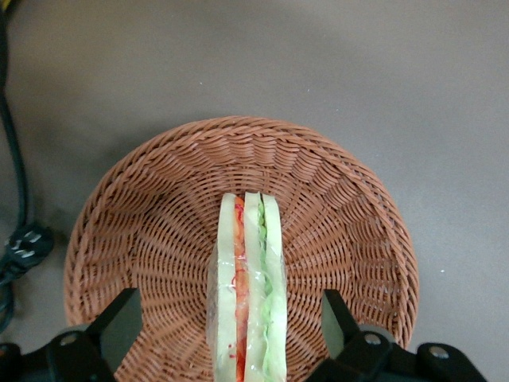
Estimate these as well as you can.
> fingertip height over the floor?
14.0cm.
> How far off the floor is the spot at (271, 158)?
2.5cm.
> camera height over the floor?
29.9cm.
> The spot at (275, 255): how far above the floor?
6.5cm.
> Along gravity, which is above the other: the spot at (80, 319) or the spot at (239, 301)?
The spot at (239, 301).
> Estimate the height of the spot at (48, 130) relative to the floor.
0.0cm.
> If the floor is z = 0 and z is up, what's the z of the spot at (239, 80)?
0.0cm.
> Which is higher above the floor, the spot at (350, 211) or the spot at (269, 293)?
The spot at (269, 293).
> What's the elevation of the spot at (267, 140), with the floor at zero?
4.7cm.
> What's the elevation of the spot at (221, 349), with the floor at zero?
11.4cm.
